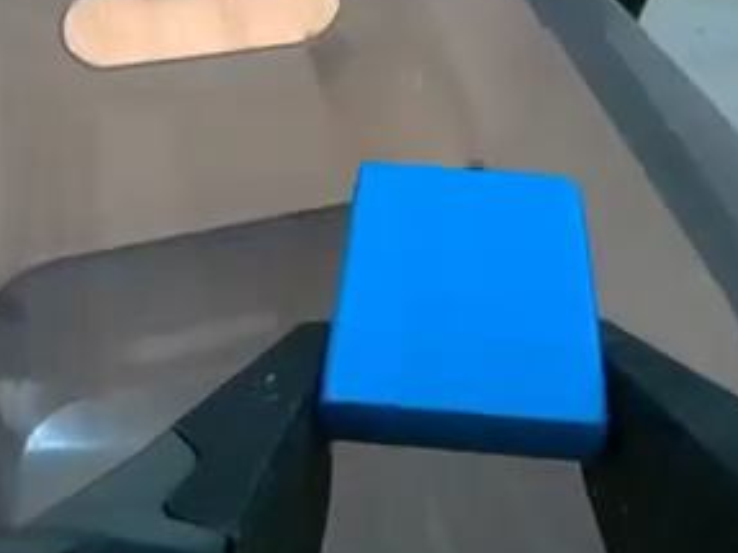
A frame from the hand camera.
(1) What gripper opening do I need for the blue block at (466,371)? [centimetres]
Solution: 3.0 centimetres.
